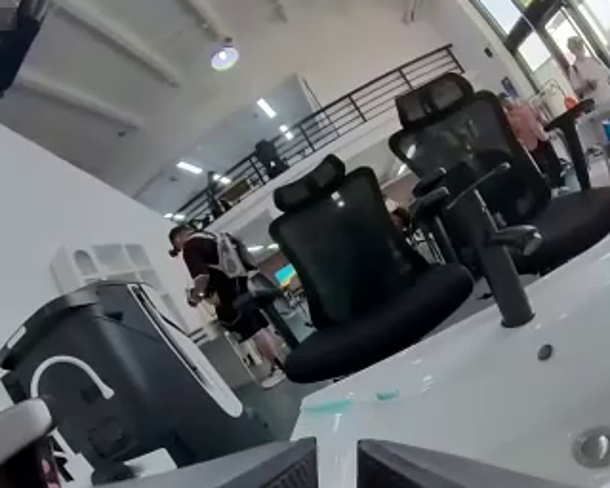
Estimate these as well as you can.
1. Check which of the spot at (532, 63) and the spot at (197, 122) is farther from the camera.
spot at (197, 122)
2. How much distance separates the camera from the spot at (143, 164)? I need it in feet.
20.6
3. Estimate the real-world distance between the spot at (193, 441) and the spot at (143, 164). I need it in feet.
22.5
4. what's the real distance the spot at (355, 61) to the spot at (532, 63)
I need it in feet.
11.4
